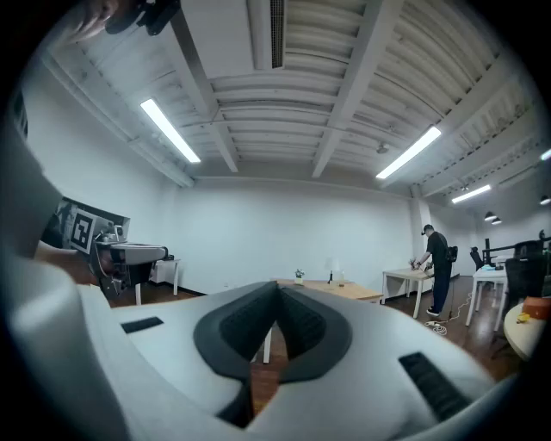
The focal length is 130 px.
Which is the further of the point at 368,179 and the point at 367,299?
the point at 368,179

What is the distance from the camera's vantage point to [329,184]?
2310 mm

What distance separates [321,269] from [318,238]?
0.554 metres

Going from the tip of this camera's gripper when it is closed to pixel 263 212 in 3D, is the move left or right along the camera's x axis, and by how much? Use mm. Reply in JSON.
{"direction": "left", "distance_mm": 199}

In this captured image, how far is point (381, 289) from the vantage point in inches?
79.13

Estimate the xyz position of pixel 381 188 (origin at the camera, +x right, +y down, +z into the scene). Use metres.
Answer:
(2.217, -0.627, 2.235)

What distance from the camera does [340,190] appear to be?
7.781 feet

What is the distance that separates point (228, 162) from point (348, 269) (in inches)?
113.32

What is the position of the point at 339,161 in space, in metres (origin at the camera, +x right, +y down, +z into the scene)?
(1.181, -1.043, 2.141)

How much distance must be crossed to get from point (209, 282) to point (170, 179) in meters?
2.366

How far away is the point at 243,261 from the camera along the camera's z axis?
2.203 metres

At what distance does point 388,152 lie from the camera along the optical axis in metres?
1.626

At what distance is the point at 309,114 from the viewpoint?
133.7cm

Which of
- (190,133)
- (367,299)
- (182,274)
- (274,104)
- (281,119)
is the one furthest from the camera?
(182,274)

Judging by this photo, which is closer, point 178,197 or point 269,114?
point 269,114

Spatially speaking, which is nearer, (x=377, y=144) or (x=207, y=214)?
(x=377, y=144)

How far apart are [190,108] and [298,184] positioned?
212.6 centimetres

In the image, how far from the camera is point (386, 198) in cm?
232.3

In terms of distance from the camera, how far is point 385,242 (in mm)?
2174

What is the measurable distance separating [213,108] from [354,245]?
9.885ft

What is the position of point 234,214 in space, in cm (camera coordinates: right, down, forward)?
(-75.6, -8.0, 236.6)

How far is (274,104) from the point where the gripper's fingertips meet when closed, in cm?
180.5

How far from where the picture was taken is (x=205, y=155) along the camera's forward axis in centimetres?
229.3

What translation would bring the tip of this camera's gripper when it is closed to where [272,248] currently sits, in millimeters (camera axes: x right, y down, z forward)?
(-41, 473, 2127)

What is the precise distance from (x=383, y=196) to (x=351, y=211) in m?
0.937

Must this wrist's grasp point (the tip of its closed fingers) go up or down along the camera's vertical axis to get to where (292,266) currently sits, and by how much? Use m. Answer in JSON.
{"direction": "down", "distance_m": 0.782}

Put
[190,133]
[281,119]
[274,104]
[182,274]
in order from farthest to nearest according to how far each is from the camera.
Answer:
[182,274], [190,133], [281,119], [274,104]
